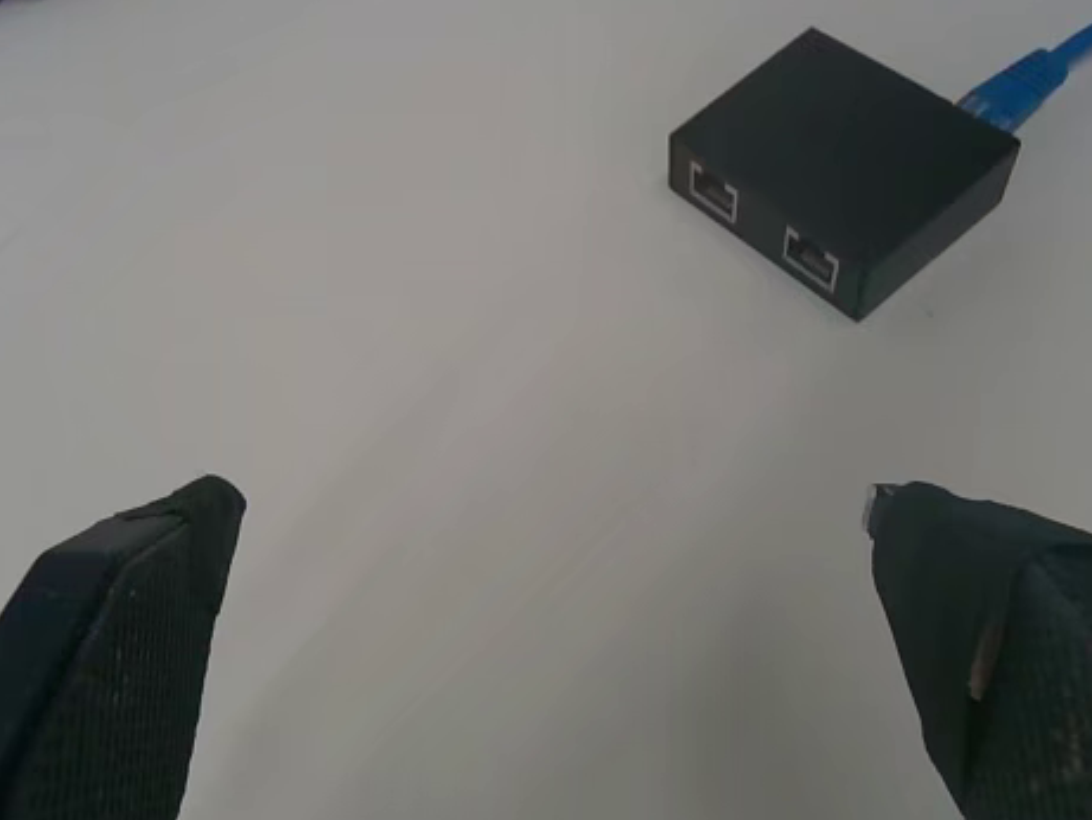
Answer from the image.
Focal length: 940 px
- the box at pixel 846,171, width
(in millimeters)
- 59 mm.
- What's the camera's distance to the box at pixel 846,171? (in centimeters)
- 19.4 cm.
